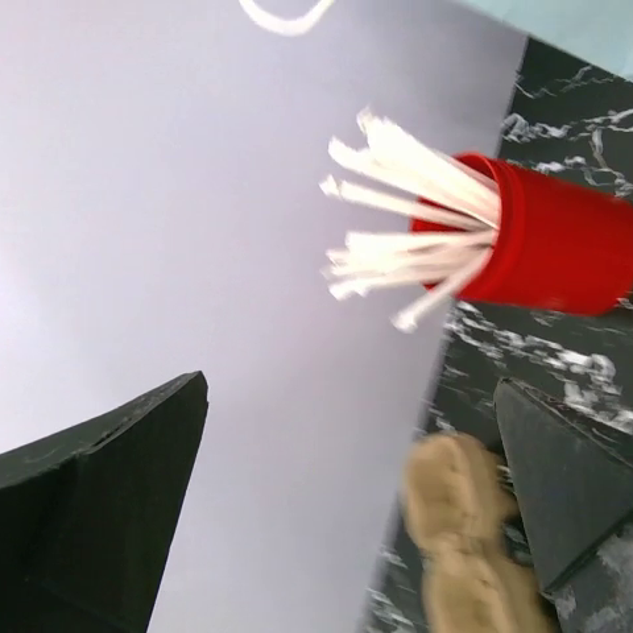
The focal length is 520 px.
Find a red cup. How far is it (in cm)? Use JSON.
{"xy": [570, 247], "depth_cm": 36.7}
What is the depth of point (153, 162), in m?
0.418
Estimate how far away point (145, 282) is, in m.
0.445
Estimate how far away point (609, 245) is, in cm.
38.6
